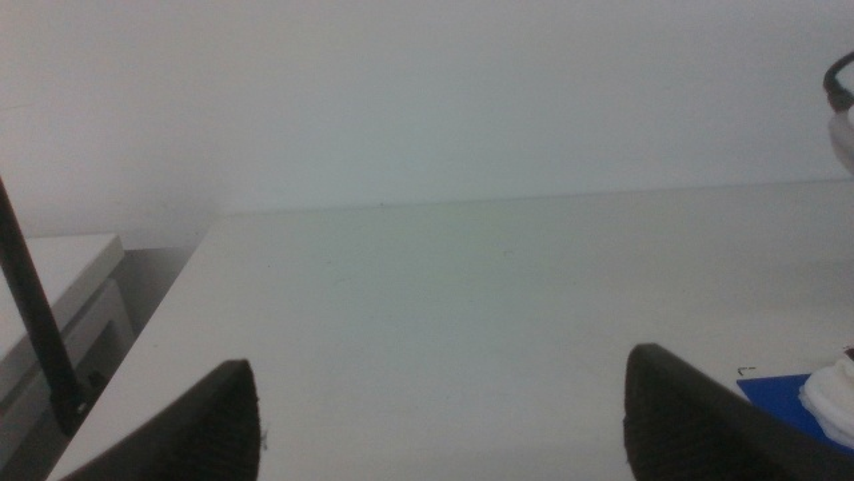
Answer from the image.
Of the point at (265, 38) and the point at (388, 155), the point at (388, 155) is lower.
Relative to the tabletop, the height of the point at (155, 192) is 35mm.
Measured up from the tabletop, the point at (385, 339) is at 0mm.
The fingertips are 165mm off the tabletop.
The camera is 243mm above the tabletop.
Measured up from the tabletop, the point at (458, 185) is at 21mm.
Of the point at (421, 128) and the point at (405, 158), the point at (421, 128) is higher.
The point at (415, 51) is 157mm above the tabletop.
